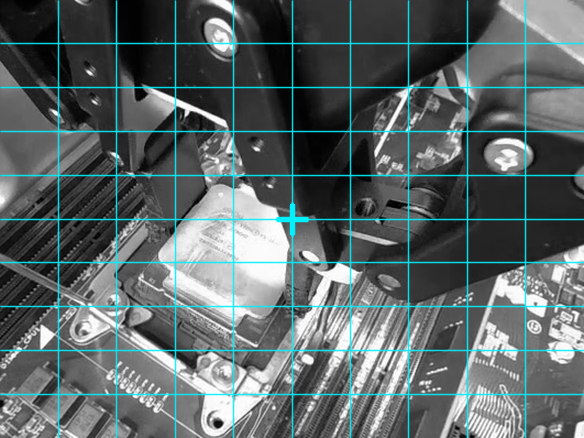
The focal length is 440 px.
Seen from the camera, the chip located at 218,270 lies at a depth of 14.0 cm.
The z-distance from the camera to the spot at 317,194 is 9.0 cm.
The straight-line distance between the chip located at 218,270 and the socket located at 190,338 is 2.8 cm.
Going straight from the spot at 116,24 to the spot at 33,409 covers 12.2 cm.
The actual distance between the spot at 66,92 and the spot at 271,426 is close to 11.3 cm.
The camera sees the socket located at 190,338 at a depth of 14.9 cm.
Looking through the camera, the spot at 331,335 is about 15.4 cm away.
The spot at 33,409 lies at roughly 13.2 cm from the camera.
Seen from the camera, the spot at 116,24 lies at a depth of 7.0 cm.
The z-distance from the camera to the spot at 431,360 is 14.2 cm.
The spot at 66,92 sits 10.4 cm from the camera.
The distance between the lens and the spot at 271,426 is 13.7 cm.
